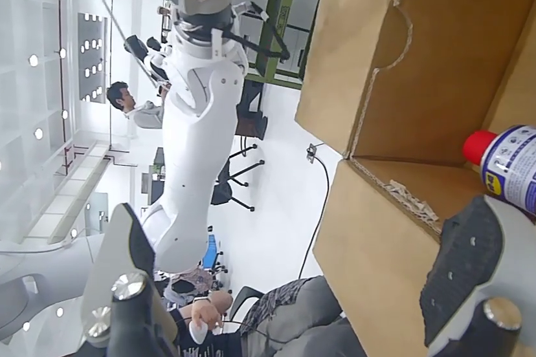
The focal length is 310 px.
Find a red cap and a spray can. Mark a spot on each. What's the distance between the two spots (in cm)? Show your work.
Red cap: at (475, 145), depth ≈ 28.4 cm
Spray can: at (524, 165), depth ≈ 22.6 cm
Offset across the image ≈ 2.4 cm
Depth offset = 28.4 - 22.6 = 5.8 cm
Straight-line distance = sqrt(offset across the image^2 + depth offset^2) = sqrt(2.4^2 + 5.8^2) = 6.3 cm
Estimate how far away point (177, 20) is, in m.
0.33
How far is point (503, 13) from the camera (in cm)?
28.0
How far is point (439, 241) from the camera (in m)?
0.20
